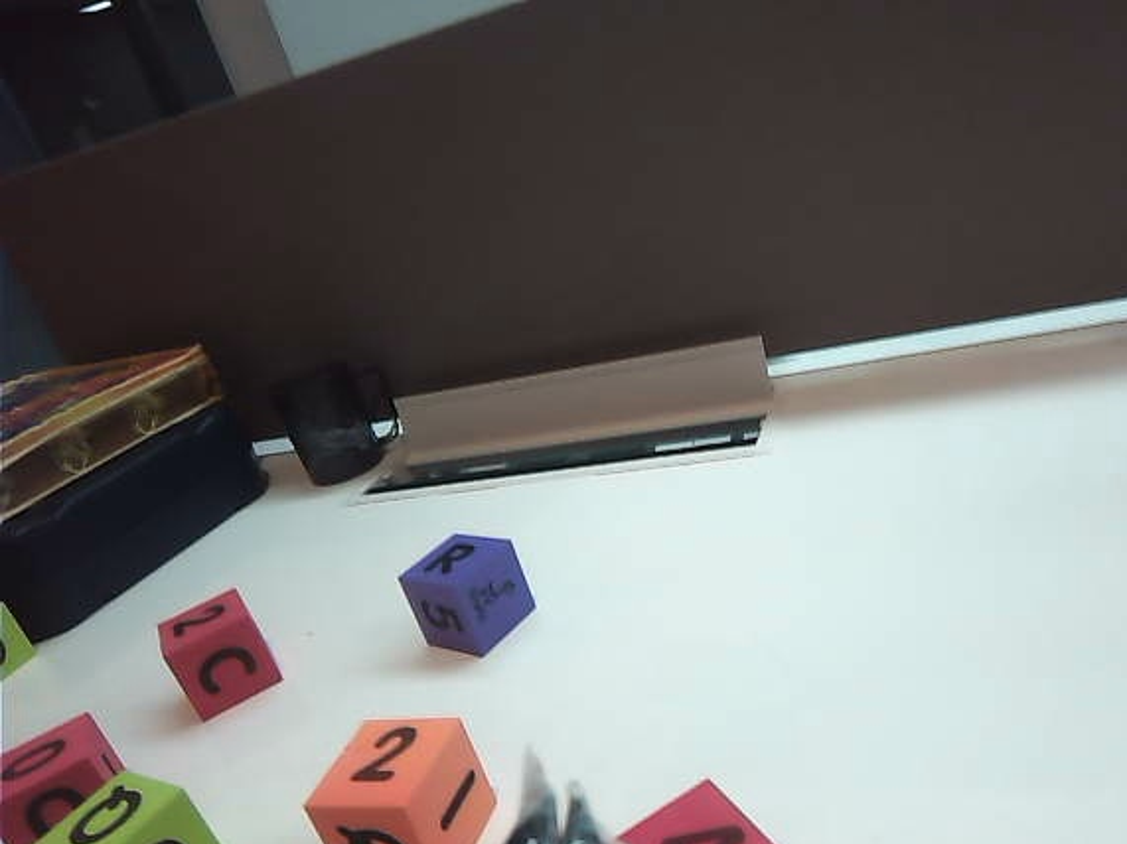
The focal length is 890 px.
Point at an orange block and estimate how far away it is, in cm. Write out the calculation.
Location: (401, 801)
Edges: (304, 807), (494, 807)
Span in the image = 494 - 304 = 190 px
True span ≈ 8.2 cm
Depth = focal length × true span / span in the image = 890 × 8.2 / 190 = 38.4 cm
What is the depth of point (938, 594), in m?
0.464
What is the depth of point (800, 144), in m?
0.696
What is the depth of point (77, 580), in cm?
72.9
